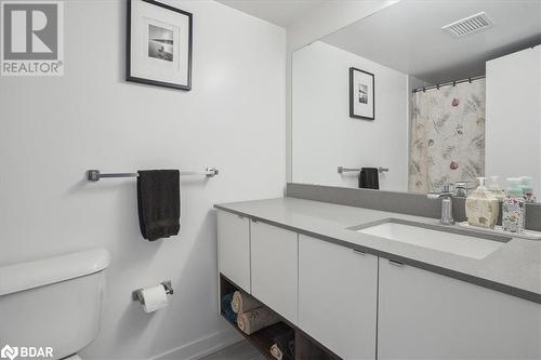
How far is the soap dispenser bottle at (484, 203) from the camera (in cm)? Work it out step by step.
Endpoints: (482, 177), (482, 227)
Actual span: about 18.6 cm
Span in pixels = 227 - 177 = 50 px
Focal length: about 280 px
Depth = focal length * actual span / span in pixels = 280 * 18.6 / 50 = 104.2 cm
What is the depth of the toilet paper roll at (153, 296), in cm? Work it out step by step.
Endpoints: (143, 303), (168, 296)
Actual span: about 13.0 cm
Span in pixels = sqrt((168 - 143)^2 + (303 - 296)^2) = 26 px
Depth = focal length * actual span / span in pixels = 280 * 13.0 / 26 = 140.0 cm
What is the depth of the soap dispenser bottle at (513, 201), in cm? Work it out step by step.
Endpoints: (514, 177), (513, 232)
Actual span: about 19.1 cm
Span in pixels = sqrt((514 - 513)^2 + (232 - 177)^2) = 55 px
Depth = focal length * actual span / span in pixels = 280 * 19.1 / 55 = 97.2 cm
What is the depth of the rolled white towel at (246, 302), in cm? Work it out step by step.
Endpoints: (230, 304), (261, 304)
Actual span: about 17.0 cm
Span in pixels = 261 - 230 = 31 px
Depth = focal length * actual span / span in pixels = 280 * 17.0 / 31 = 153.5 cm
